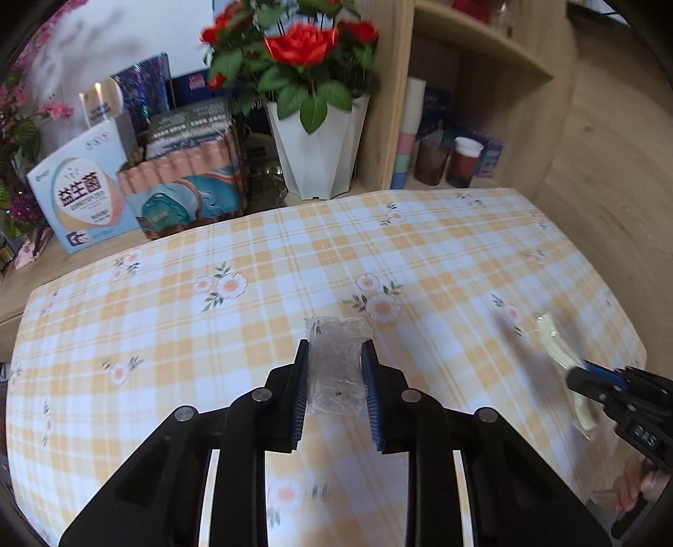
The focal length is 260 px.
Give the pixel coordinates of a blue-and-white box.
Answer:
[82,197]

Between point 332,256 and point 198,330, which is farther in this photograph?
point 332,256

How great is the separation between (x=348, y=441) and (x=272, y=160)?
57.3cm

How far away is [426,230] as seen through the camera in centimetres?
37.1

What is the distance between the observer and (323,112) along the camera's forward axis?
0.824 feet

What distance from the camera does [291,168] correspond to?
40.6 cm

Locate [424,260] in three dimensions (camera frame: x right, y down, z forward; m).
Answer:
(0.119, -0.026, 0.328)

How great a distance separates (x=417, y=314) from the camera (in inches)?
10.71

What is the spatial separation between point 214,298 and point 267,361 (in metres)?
0.103

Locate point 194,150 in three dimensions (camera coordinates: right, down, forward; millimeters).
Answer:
(-194, -180, 288)

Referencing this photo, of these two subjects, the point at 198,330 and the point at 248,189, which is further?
the point at 248,189

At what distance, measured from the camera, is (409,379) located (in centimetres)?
22.1

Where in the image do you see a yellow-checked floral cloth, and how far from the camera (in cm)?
[260,269], 30.6 cm

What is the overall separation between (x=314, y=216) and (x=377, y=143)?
0.562 feet

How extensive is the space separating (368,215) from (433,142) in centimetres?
28.4

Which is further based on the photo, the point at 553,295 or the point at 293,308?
the point at 553,295

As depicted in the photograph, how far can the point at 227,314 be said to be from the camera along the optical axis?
261mm

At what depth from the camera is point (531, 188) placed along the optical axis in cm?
53.3

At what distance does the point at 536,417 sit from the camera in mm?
185
